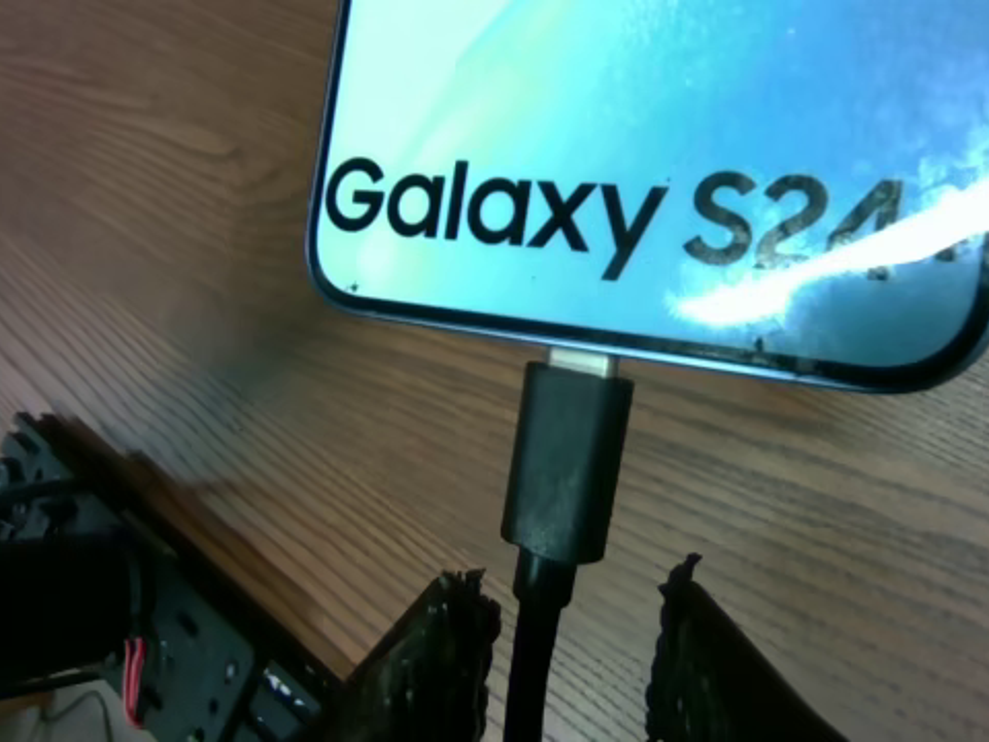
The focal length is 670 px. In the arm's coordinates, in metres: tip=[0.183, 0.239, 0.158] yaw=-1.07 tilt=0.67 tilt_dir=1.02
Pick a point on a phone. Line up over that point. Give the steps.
Phone: at (695, 182)
Spot straight below the gripper: (579, 613)
Error right in the picture ~ 0.023 m
Error up in the picture ~ 0.049 m
Picture right, in the arm's axes = (cos(yaw), sin(yaw)) = (cos(-1.07), sin(-1.07)) = (0.480, -0.877)
Picture up, in the arm's axes = (-sin(yaw), cos(yaw)) = (0.877, 0.480)
Move = error right * picture right + error up * picture up = 0.023 * (0.480, -0.877) + 0.049 * (0.877, 0.480) = (0.054, 0.003) m
Target = tip + move = (0.183, 0.239) + (0.054, 0.003) = (0.237, 0.242) m
Length of the move = sqrt(0.054**2 + 0.003**2) = 0.054 m
Lined up to begin with (within 0.02 m)? 0.054 >= 0.02, so no
